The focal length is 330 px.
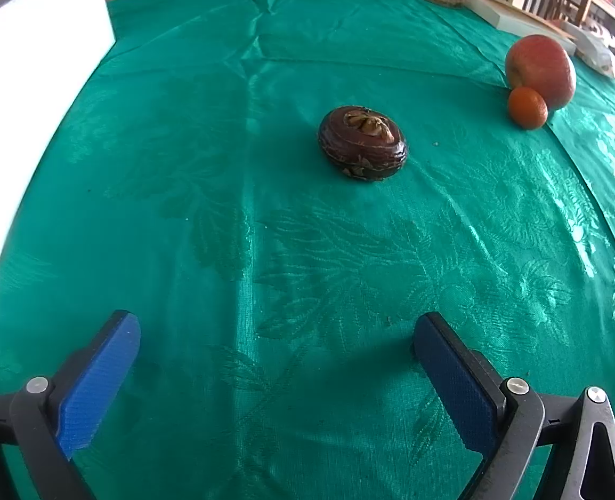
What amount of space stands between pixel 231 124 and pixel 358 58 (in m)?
0.128

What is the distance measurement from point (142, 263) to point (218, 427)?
7.2 cm

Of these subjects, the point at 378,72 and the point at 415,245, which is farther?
the point at 378,72

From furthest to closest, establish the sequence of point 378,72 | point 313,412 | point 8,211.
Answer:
point 378,72 → point 8,211 → point 313,412

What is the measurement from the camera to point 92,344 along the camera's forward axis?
0.081m

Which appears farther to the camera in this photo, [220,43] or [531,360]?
[220,43]

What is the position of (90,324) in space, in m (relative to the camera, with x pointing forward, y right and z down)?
(0.108, -0.085, 0.032)

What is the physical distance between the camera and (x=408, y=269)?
133mm

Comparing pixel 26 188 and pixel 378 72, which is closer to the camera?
pixel 26 188

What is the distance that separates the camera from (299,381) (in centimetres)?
10.7

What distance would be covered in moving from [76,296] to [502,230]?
20.2 cm

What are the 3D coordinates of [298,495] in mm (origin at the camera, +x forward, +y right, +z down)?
(86, -1, 81)

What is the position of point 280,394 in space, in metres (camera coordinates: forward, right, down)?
(0.104, -0.008, 0.049)

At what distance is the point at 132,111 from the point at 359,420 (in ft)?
0.692

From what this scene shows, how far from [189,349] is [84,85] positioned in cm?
23.7

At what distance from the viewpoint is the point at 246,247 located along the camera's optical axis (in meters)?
0.132

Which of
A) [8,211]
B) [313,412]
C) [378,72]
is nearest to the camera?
[313,412]

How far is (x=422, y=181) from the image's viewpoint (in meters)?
0.160

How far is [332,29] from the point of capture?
0.258m

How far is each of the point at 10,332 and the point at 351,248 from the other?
158 millimetres

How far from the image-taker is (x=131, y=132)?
16.6 cm

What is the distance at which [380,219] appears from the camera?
0.144 metres

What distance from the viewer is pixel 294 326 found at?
11.7 cm
